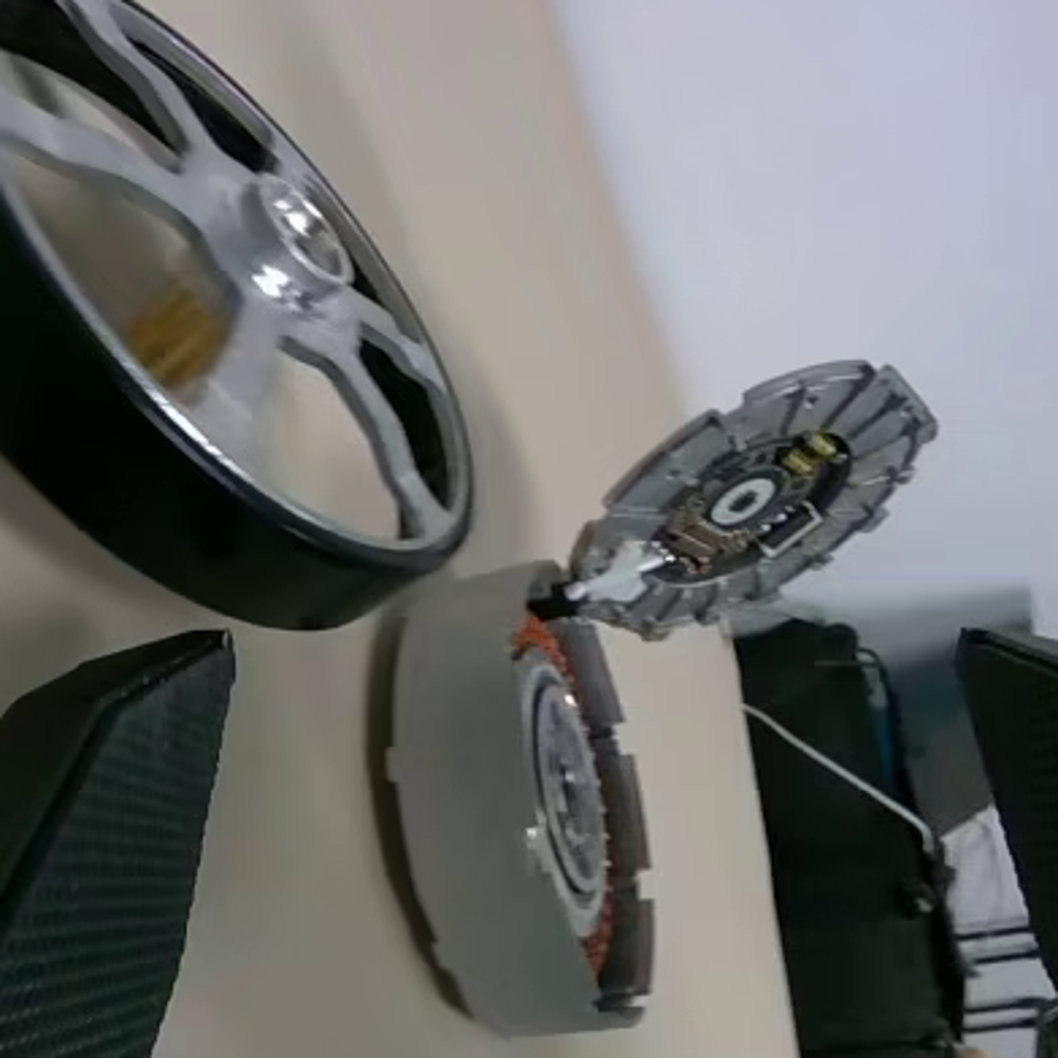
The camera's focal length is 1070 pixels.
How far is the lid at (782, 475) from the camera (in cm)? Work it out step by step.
Actual size ≈ 8.9 cm
Edges: (580, 604), (914, 393)
Size in pixels = √((914 − 580)² + (604 − 393)²) = 395 px
Distance = focal length × actual size / size in pixels = 1070 × 8.9 / 395 = 24.1 cm
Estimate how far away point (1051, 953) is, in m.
0.09
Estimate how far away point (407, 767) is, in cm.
18.5
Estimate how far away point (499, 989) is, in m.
0.19
